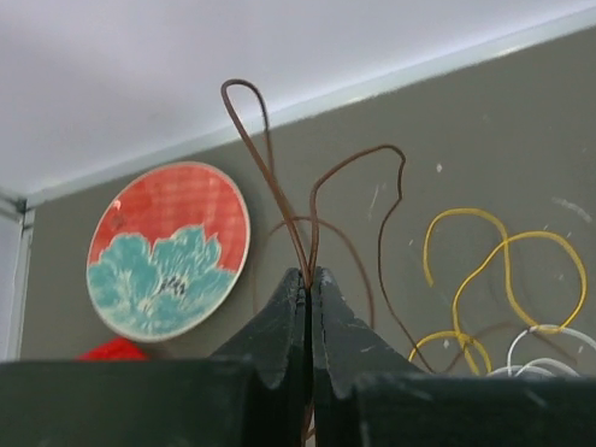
Seen from the camera, the spot at pixel (566, 239) lies at a depth of 17 inches.
Seen from the camera, the spot at pixel (259, 194) lies at a depth of 23 inches.
Seen from the camera, the spot at pixel (151, 211) lies at a depth of 24 inches.
